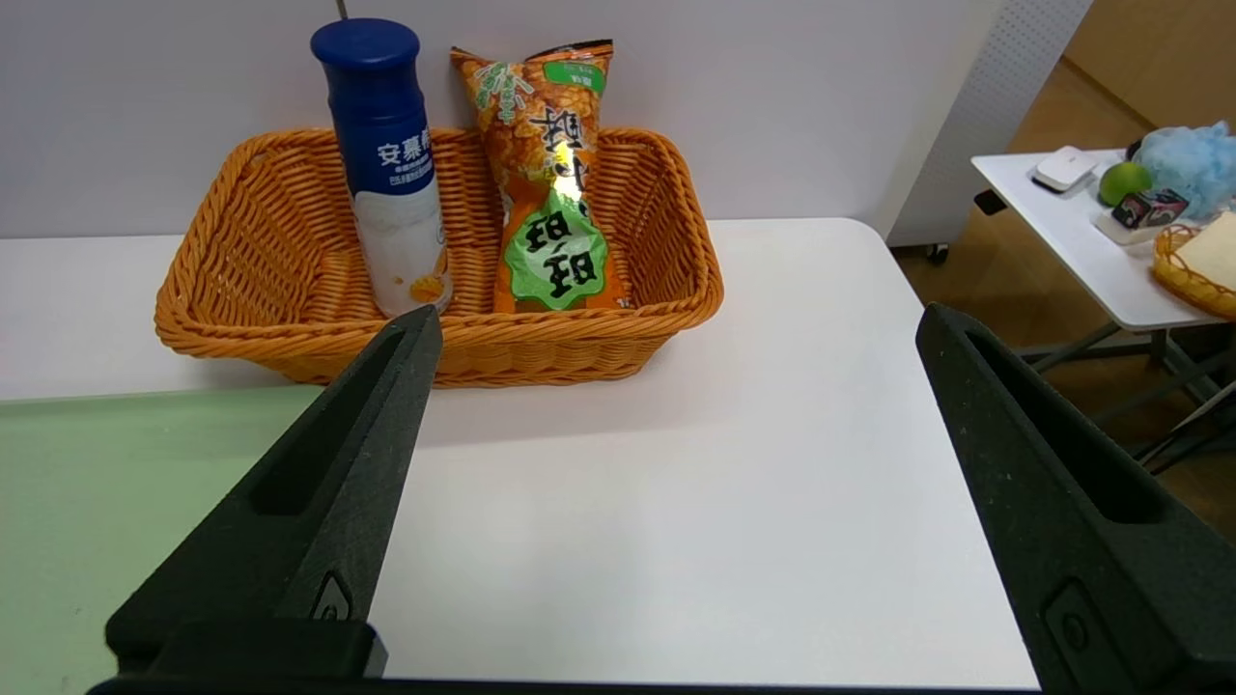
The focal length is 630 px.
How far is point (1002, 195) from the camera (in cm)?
104.0
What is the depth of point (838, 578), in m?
0.331
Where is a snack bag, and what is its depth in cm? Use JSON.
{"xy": [552, 183], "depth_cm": 36.6}
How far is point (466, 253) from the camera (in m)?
0.466
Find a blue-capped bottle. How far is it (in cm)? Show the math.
Position in the image: (386, 174)
Opposite edges: (346, 176), (431, 155)
Span in pixels = sqrt((431 - 346)^2 + (176 - 155)^2) = 88 px
True span ≈ 4.5 cm
Depth = focal length * true span / span in pixels = 630 * 4.5 / 88 = 32.2 cm
